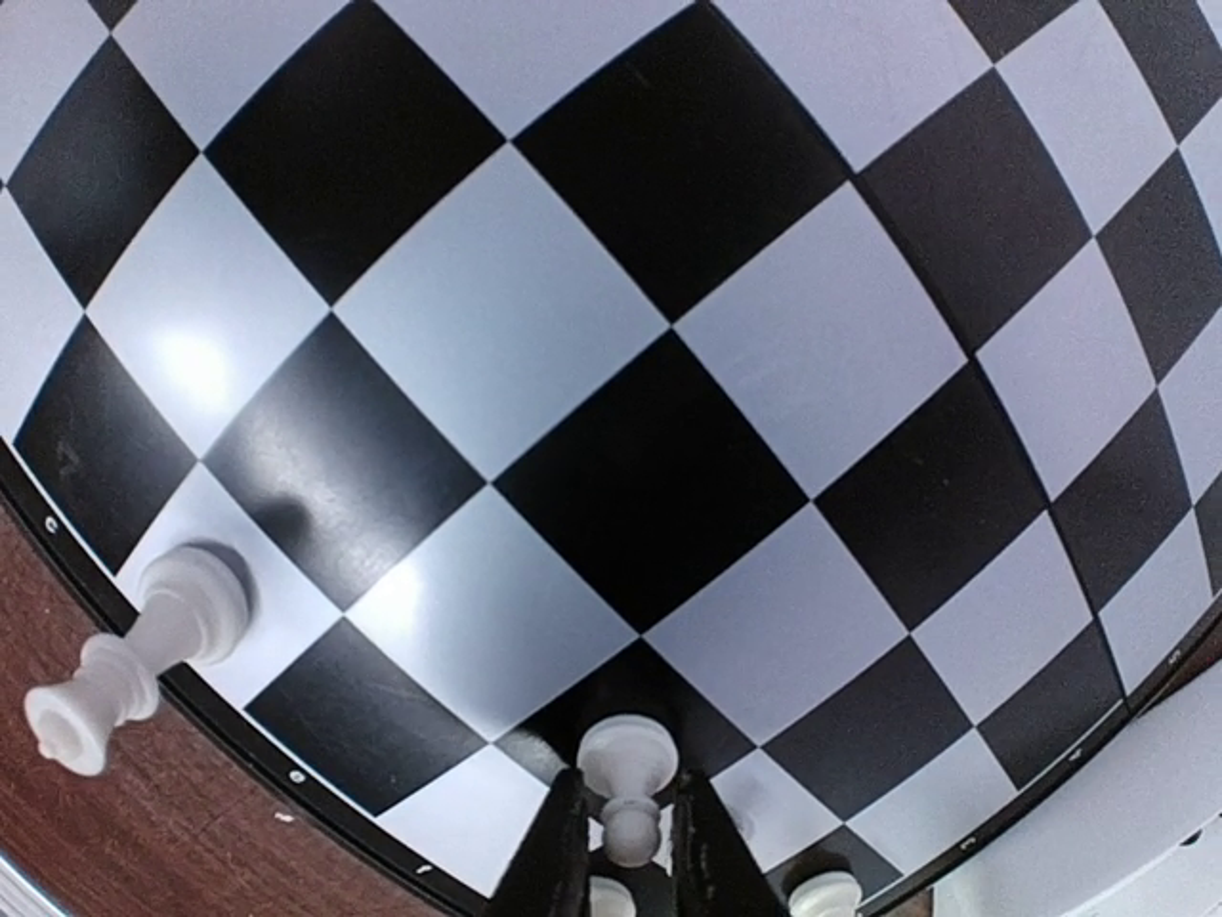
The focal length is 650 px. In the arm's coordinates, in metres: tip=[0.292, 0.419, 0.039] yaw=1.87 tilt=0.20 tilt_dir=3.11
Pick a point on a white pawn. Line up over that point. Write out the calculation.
White pawn: pixel (625, 755)
Where the gripper would land: (631, 801)
Error right in the image ≈ -0.001 m
Error up in the image ≈ 0.010 m
Image right, in the arm's axes = (cos(yaw), sin(yaw)) = (cos(1.87), sin(1.87)) = (-0.295, 0.956)
Image up, in the arm's axes = (-sin(yaw), cos(yaw)) = (-0.956, -0.295)
Move = error right × image right + error up × image up = -0.001 × (-0.295, 0.956) + 0.010 × (-0.956, -0.295) = (-0.009, -0.004) m
New position = tip + move = (0.292, 0.419) + (-0.009, -0.004) = (0.283, 0.415) m
Distance to move = √((-0.009)² + (-0.004)²) = 0.010 m
Lined up before the move (within 0.02 m)? 0.010 < 0.02, so yes
